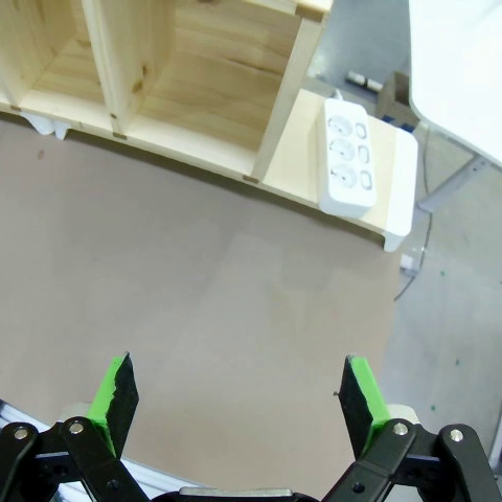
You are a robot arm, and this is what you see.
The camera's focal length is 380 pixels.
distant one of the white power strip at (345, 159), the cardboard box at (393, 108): cardboard box
